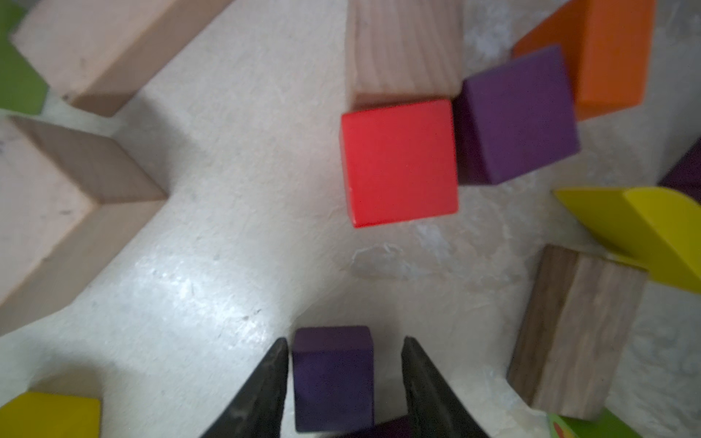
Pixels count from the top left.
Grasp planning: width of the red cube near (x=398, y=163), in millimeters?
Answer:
31 millimeters
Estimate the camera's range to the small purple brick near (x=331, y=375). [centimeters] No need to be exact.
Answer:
9 centimeters
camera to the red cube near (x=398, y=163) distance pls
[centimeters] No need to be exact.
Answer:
7 centimeters
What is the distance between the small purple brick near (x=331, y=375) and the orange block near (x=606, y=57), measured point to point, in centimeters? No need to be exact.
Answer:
12 centimeters
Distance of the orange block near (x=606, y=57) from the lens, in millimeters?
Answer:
69 millimeters
